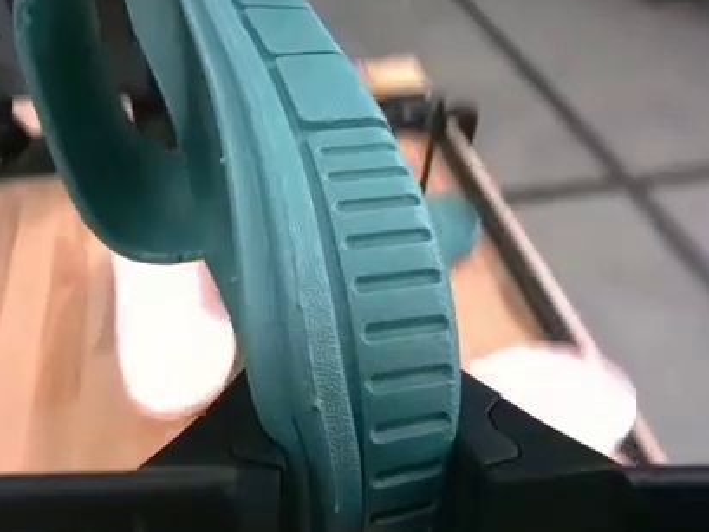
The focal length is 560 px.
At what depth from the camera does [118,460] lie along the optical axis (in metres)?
0.462

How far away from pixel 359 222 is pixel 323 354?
18mm

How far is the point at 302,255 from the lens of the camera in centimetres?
7.1

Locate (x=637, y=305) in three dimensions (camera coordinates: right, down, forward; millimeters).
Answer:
(826, 116, 1742)

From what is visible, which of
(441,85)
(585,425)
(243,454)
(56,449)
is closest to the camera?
(243,454)

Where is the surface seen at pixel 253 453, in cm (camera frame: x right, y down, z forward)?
(-1.1, 2.1, 6.2)

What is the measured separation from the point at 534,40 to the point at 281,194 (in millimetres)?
3030

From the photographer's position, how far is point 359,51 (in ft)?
8.689

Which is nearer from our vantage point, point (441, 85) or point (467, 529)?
point (467, 529)

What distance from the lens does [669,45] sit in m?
2.768

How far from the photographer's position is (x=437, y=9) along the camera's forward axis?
9.728 feet

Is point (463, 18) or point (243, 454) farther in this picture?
point (463, 18)

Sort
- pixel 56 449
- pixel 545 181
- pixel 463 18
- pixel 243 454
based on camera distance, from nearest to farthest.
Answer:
pixel 243 454, pixel 56 449, pixel 545 181, pixel 463 18

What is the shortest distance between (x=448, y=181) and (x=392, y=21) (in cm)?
241.2

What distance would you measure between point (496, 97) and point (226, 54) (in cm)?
252.6

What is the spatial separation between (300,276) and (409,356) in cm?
1.6

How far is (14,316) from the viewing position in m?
0.546

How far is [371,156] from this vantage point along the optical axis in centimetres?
7.7

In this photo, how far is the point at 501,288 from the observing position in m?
0.580

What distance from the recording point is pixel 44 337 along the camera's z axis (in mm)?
534

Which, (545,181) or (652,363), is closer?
(652,363)

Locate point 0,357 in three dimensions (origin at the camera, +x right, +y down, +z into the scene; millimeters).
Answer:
(-342, 89, 514)

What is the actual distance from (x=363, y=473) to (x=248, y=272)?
2.9 cm
